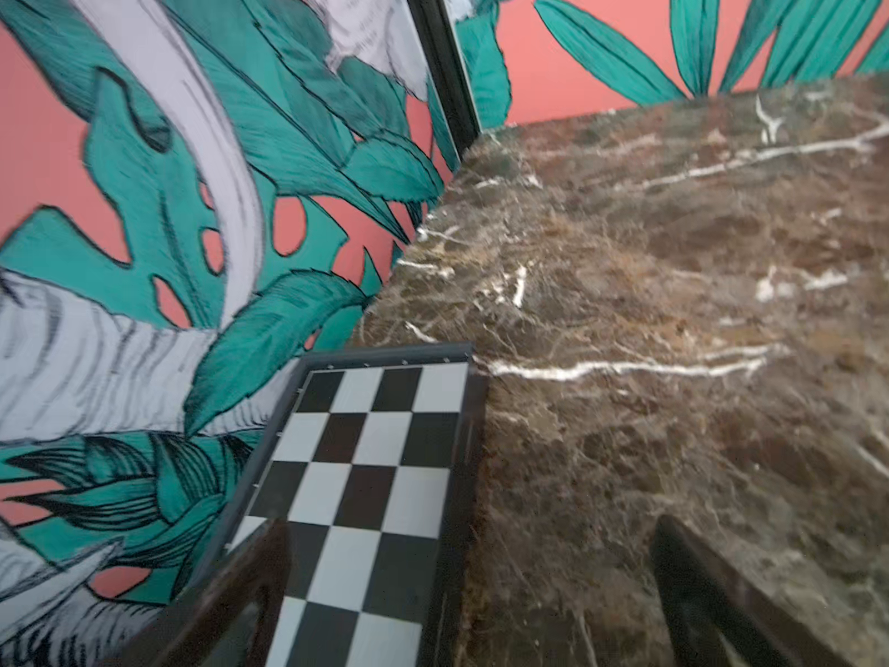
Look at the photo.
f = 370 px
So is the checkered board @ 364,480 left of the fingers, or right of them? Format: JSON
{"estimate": "left"}
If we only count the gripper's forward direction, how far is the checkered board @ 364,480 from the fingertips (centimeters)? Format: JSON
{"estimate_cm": 7.2}
